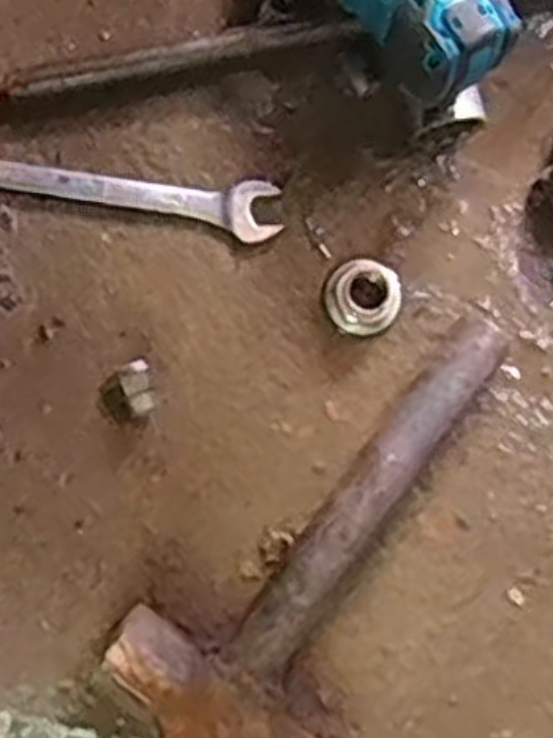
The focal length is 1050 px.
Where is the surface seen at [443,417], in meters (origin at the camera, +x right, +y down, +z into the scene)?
(0.085, 0.024, 0.553)

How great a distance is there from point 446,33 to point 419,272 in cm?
14.3

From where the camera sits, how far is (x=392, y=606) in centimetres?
57.6

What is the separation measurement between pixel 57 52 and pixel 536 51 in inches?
11.00

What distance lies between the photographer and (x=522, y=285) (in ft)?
1.94

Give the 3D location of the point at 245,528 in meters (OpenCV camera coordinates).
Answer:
(-0.016, 0.082, 0.574)

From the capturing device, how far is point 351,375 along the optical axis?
585mm

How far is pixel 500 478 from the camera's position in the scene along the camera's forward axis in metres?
0.58

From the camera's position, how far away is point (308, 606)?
0.54 m

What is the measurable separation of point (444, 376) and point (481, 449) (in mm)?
51

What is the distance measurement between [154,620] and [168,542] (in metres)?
0.04

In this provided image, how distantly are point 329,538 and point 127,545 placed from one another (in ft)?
0.35

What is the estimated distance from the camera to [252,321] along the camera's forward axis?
1.901 feet

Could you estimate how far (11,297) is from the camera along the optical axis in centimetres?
57.3

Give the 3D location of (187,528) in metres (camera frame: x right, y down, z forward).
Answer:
(-0.047, 0.081, 0.570)

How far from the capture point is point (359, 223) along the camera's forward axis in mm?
585

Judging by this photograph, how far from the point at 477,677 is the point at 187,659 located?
0.15 metres

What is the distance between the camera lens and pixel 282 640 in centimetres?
53.5
